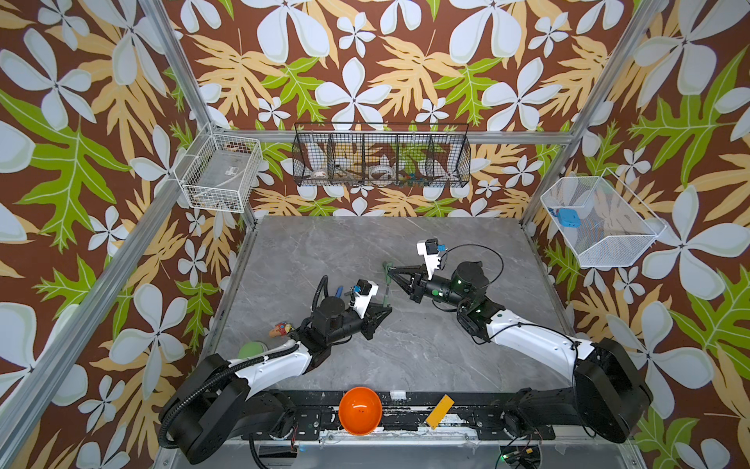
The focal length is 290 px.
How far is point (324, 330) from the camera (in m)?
0.639
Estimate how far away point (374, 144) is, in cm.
96.1
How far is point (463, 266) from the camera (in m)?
0.619
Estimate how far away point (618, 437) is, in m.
0.422
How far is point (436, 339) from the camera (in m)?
0.907
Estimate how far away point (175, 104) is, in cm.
80.1
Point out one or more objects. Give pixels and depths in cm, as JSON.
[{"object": "dark green pen", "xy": [383, 305], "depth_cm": 77.4}, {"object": "orange bowl", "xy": [360, 409], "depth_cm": 77.0}, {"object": "black base rail", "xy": [319, 416], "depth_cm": 76.6}, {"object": "black wire basket", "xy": [344, 155], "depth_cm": 101.4}, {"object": "blue object in basket", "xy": [567, 217], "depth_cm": 87.2}, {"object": "yellow block", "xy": [438, 415], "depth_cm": 76.8}]
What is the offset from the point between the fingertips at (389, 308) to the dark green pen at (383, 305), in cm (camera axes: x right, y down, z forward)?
-1.7, -1.3, -2.3
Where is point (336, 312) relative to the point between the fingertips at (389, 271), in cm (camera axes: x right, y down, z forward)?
-12.1, 8.5, -9.3
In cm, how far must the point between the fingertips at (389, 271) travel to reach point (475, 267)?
21.3
